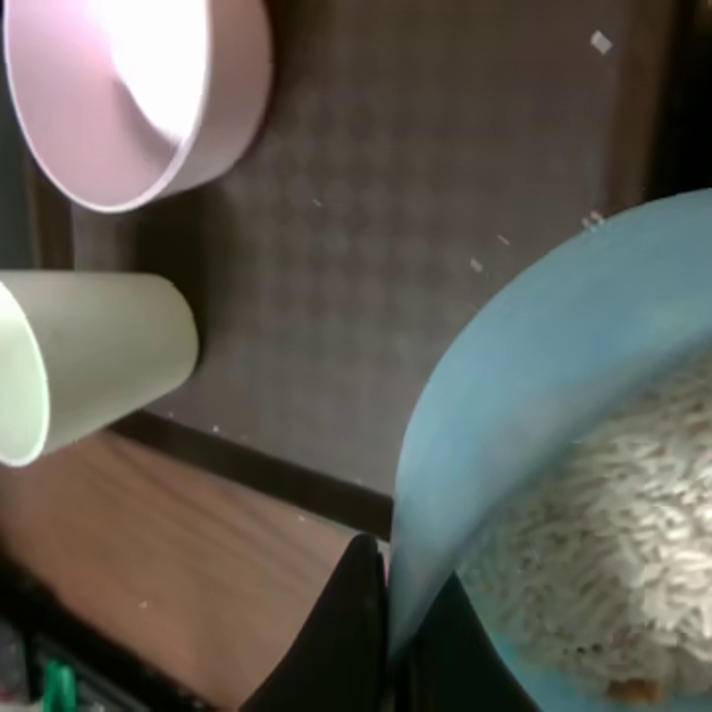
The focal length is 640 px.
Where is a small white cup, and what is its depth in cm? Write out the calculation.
Pixel: (68, 343)
Edge pixels: (69, 271), (69, 444)
Size in pixels = 444 − 271 = 173 px
True size ≈ 7.0 cm
Depth = focal length × true size ÷ size in pixels = 640 × 7.0 ÷ 173 = 25.9 cm
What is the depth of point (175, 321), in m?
0.292
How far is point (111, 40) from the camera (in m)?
0.283
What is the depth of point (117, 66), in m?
0.289
